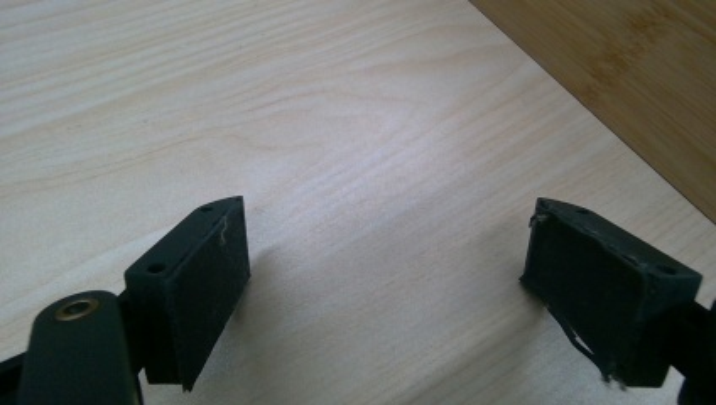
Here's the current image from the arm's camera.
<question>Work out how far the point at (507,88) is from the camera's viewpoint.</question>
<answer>It's 13.5 centimetres away.</answer>
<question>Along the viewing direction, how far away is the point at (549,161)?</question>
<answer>The camera is 12.0 centimetres from the point at (549,161).</answer>
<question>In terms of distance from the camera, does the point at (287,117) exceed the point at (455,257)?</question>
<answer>yes</answer>
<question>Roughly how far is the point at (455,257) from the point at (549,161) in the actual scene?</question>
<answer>4.8 centimetres</answer>
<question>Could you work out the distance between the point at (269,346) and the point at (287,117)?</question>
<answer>It's about 7.6 centimetres.</answer>
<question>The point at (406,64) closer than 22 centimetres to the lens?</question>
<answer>yes</answer>
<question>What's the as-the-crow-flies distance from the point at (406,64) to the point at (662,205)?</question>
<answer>~9.7 centimetres</answer>
